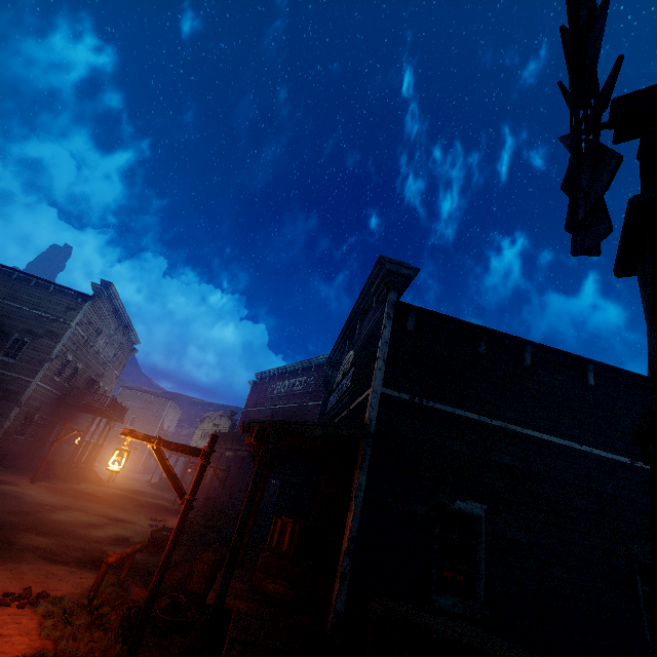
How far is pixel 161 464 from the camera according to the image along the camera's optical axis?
6.07 m

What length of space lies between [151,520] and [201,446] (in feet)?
74.7

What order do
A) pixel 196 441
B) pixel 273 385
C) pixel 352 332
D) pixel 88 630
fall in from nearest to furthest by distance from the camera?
pixel 88 630 < pixel 352 332 < pixel 273 385 < pixel 196 441

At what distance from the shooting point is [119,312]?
27562mm

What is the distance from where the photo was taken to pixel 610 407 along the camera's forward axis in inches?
305

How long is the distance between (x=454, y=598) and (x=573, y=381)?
550cm

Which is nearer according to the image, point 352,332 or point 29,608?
point 29,608

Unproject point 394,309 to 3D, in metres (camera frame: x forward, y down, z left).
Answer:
(7.81, -0.45, -1.57)

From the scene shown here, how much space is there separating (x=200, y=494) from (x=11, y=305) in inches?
734

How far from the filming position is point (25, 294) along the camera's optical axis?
21328 millimetres

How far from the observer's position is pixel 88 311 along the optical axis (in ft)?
74.7

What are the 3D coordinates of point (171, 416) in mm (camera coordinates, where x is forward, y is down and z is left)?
(55531, 14837, 26464)

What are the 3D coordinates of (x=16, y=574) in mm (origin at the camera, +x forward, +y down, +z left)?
(6793, 5084, 6443)

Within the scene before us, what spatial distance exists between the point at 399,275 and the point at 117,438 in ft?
177

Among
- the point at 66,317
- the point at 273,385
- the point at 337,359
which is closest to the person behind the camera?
the point at 337,359

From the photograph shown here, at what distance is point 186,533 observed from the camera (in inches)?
582

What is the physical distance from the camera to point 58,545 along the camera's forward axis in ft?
30.2

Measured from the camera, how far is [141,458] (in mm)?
48844

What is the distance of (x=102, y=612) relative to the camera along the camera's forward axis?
5.82m

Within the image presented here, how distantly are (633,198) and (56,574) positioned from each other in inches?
459

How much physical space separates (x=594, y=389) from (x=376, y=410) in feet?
18.2

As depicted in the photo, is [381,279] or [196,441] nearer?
[381,279]

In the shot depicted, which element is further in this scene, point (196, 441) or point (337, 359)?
point (196, 441)
